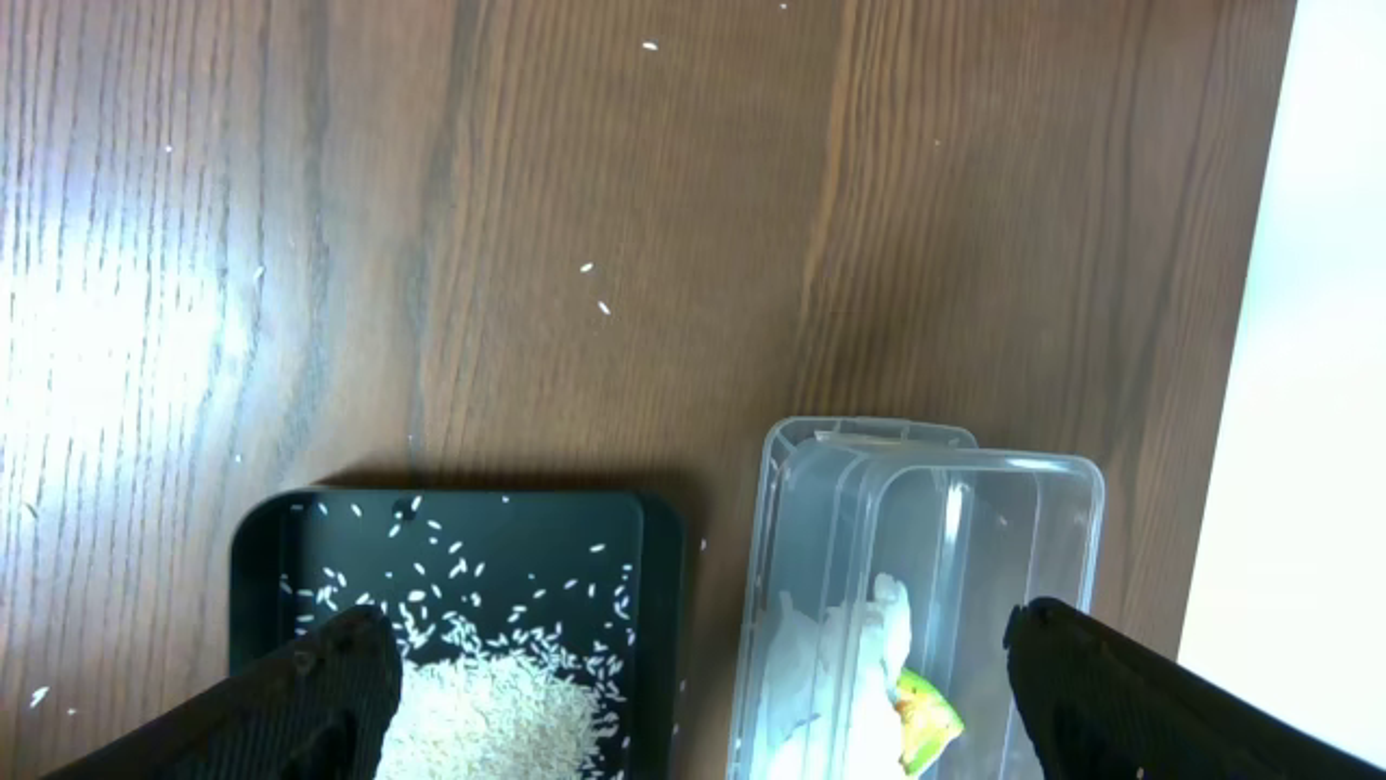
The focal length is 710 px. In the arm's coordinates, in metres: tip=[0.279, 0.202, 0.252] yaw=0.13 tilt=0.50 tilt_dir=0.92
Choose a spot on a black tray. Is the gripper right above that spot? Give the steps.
Black tray: at (527, 531)
Spot straight below the gripper: (502, 403)
Gap right in the picture ≈ 0.010 m
Gap up in the picture ≈ -0.064 m
Picture right, in the arm's axes = (cos(yaw), sin(yaw)) = (cos(0.13), sin(0.13)) = (0.992, 0.130)
Picture up, in the arm's axes = (-sin(yaw), cos(yaw)) = (-0.130, 0.992)
Move = gap right * picture right + gap up * picture up = 0.010 * (0.992, 0.130) + (-0.064) * (-0.130, 0.992) = (0.018, -0.062) m
Target = tip + move = (0.279, 0.202) + (0.018, -0.062) = (0.297, 0.140) m
Length of the move = sqrt(0.018^2 + (-0.062)^2) = 0.065 m
Lined up (within 0.02 m)? 0.065 >= 0.02, so no
